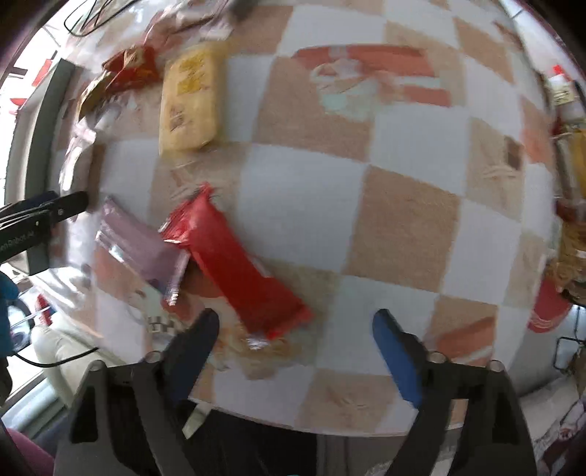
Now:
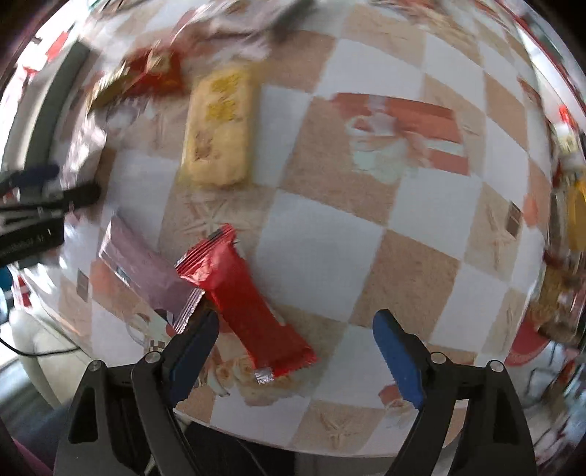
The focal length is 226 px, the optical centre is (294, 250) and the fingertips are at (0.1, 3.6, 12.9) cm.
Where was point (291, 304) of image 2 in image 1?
[278, 257]
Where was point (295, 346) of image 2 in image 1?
[288, 305]
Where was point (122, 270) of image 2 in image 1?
[116, 247]
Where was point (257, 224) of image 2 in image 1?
[235, 178]
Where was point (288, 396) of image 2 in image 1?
[288, 366]
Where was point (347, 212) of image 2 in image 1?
[323, 153]
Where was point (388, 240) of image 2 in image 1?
[372, 176]
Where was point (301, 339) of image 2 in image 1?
[294, 297]
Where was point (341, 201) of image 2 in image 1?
[316, 144]
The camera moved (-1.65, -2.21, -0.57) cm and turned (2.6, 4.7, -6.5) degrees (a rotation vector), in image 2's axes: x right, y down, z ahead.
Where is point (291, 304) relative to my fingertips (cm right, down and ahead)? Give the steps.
Same point in image 1: (278, 257)
Lens distortion: small
Without the rotation = (278, 257) rotated by (-2.6, -4.7, 6.5) degrees = (258, 264)
Shift in y = 264 - 304 = -40 px
Pixels from centre = 264 - 250 = 14 px
Depth = (focal length · move down - pixels from centre · move ahead) / shift = (226 · (-2.21) - 14 · (-0.57)) / (-40) = (-499.46 - (-7.98)) / (-40) = -491.48 / (-40) = 12.3 cm
Right of the camera = (x - centre x) · depth / focal length = (291 - 294) · 12.3 / 226 = -0.2 cm
Down from the camera = (y - centre y) · depth / focal length = (304 - 250) · 12.3 / 226 = 2.9 cm
Offset = (right, down, depth) - fingertips = (-0.2, 2.9, 12.3) - (0.1, 3.6, 12.9) = (-0.3, -0.7, -0.6) cm
Between the fingers? yes
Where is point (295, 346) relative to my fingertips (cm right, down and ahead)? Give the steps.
Same point in image 1: (288, 305)
Lens distortion: too large to triangulate
Estimated depth ≈ 11.3 cm
Right of the camera ≈ 0.1 cm
Down from the camera ≈ 5.1 cm
Offset = (right, down, depth) - fingertips = (0.1, 5.1, 11.3) - (0.1, 3.6, 12.9) = (0.0, 1.5, -1.6) cm
Between the fingers? maybe
